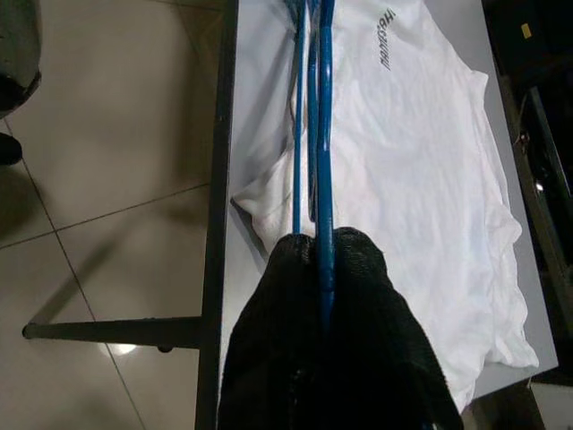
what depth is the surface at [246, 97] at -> 222 mm
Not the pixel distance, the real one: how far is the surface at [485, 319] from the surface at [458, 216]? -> 118 mm
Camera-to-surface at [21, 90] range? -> 413 mm
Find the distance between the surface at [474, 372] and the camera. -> 333 mm
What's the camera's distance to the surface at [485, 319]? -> 383 mm
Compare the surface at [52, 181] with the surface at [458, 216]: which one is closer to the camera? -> the surface at [458, 216]
